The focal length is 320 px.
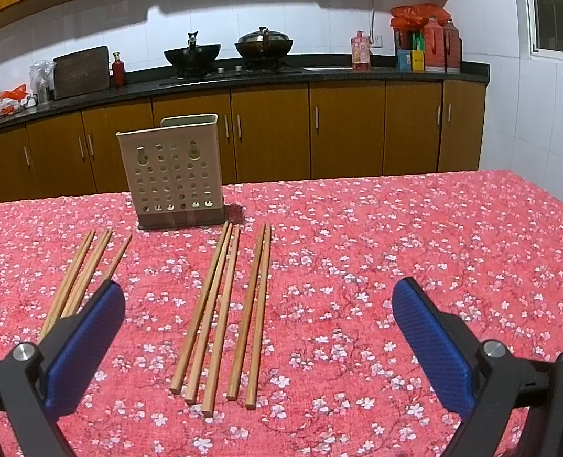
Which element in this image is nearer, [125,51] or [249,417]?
[249,417]

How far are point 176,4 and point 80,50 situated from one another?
0.717m

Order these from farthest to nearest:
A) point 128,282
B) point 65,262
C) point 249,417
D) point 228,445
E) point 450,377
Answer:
point 65,262 → point 128,282 → point 249,417 → point 228,445 → point 450,377

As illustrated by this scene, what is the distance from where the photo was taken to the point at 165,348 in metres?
0.254

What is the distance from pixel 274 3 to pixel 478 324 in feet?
6.846

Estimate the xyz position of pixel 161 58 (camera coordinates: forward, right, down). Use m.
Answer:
(1.730, -0.752, -1.061)

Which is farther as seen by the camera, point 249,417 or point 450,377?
point 249,417

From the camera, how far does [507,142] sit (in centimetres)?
153.0

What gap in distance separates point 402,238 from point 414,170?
1.542 meters

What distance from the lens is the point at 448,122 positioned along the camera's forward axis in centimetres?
165.4

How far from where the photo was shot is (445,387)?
0.243 feet

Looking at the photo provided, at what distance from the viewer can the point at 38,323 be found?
0.258 meters

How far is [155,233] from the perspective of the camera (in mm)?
430

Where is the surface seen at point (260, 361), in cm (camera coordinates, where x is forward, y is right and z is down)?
(24.7, -1.6, 10.9)

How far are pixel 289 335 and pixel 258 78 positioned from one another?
1377 millimetres

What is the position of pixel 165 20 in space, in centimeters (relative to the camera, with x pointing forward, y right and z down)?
(161.7, -72.0, -129.2)

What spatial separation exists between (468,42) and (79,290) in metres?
2.352

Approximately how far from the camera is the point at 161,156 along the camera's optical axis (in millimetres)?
392

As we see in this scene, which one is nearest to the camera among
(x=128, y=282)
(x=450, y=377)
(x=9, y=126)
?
(x=450, y=377)

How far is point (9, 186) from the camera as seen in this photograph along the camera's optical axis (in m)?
1.383

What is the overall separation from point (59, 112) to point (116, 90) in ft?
1.254

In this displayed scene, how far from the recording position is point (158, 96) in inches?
53.09

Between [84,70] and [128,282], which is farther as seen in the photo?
[84,70]
